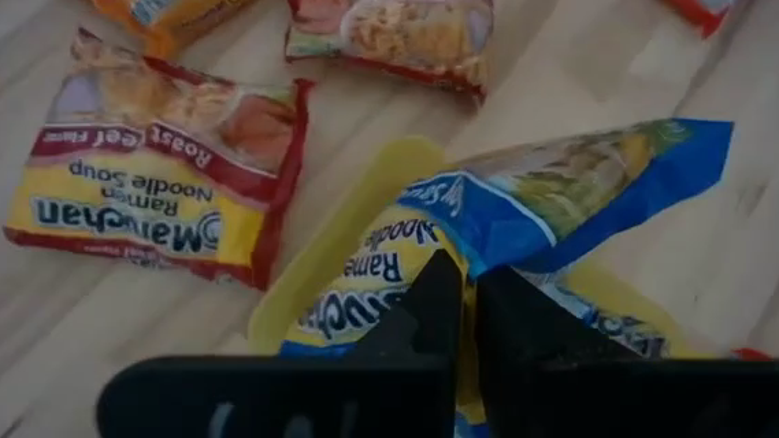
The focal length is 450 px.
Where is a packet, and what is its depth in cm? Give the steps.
Location: (163, 169)
Edges: (137, 262), (181, 69)
Size in the image = √((181 - 137)² + (262 - 69)²) = 198 px
True size ≈ 10.4 cm
Distance from the camera = focal length × true size / size in the image = 450 × 10.4 / 198 = 23.6 cm
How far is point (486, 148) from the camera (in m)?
0.29
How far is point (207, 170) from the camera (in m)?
0.23
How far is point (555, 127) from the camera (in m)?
0.30
